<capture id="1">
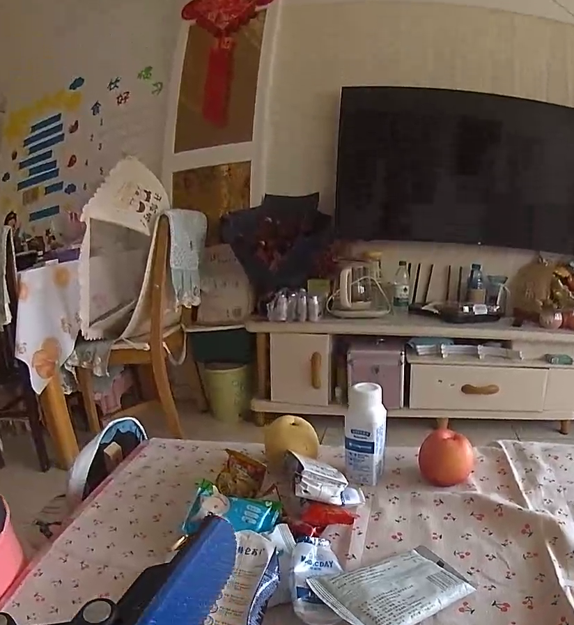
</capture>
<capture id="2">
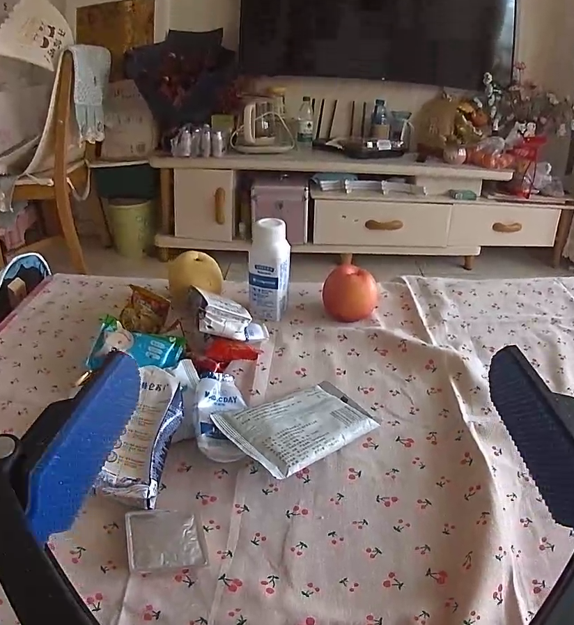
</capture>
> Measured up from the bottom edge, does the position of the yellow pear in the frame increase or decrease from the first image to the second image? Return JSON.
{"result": "increase"}
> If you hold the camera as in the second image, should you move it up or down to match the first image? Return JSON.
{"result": "up"}
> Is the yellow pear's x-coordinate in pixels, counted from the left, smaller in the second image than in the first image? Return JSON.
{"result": "yes"}
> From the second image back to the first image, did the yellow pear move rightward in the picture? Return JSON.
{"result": "yes"}
